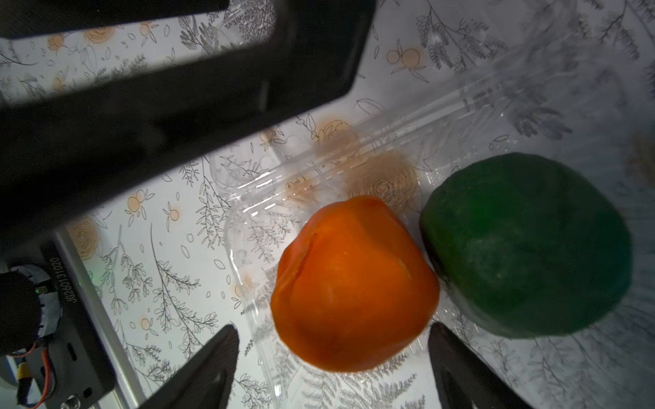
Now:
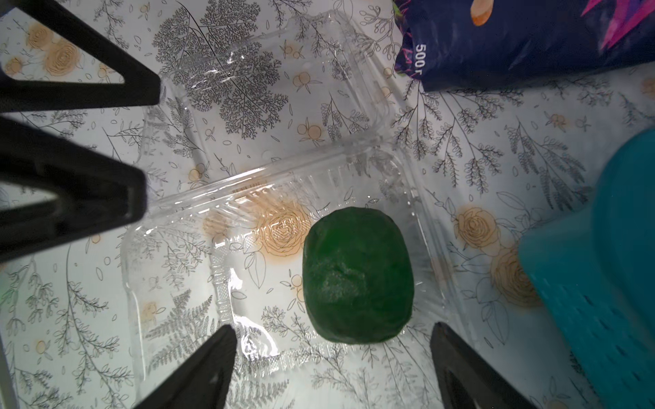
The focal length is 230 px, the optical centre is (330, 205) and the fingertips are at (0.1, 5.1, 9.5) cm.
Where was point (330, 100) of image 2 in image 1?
[428, 9]
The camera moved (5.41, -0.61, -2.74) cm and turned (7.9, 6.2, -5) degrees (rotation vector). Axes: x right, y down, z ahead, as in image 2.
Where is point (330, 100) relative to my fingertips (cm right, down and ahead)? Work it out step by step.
Match in image 1: (428, 9)
Lens distortion: small
Corrected for the turn = (428, 9) rotated by (-7.9, -6.2, 5) degrees = (405, 71)
Shift in x = 405 − 330 = 75 px
Pixels from centre = 405 − 330 = 75 px
Depth = (focal length × move right − pixels from centre × move ahead) / shift = (230 × 5.41 − 75 × (-2.74)) / 75 = (1244.3 − (-205.5)) / 75 = 1449.8 / 75 = 19.3 cm
Right of the camera ≈ 0.0 cm
Down from the camera ≈ -8.3 cm
Offset = (right, down, depth) − fingertips = (0.0, -8.3, 19.3) − (0.1, 5.1, 9.5) = (-0.1, -13.4, 9.8) cm
Between the fingers? no
